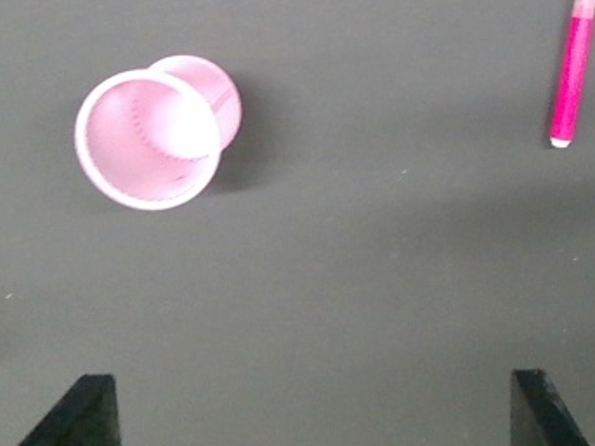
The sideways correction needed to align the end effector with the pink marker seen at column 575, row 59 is 169 mm right.
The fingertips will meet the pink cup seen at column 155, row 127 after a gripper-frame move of 144 mm left, 58 mm up and 349 mm forward.
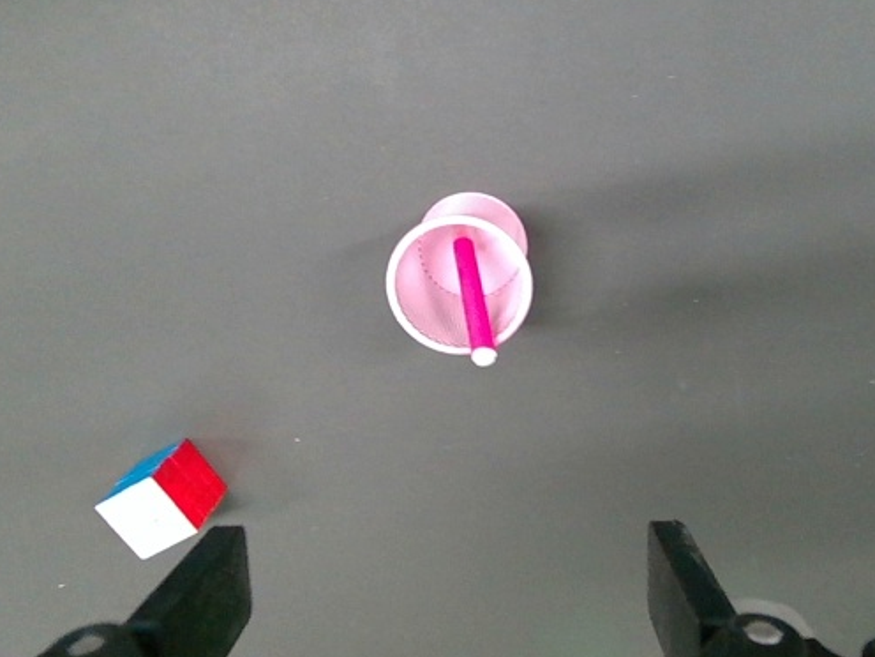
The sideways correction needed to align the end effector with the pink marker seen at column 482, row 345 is 3 mm right.
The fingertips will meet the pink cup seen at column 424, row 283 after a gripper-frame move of 40 mm left, 52 mm up and 332 mm forward.
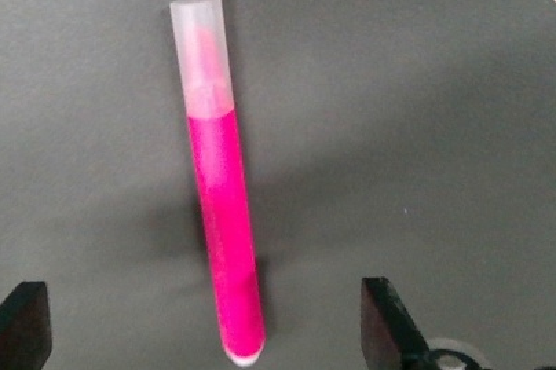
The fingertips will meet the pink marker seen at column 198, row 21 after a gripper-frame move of 3 mm left, 90 mm up and 6 mm forward.
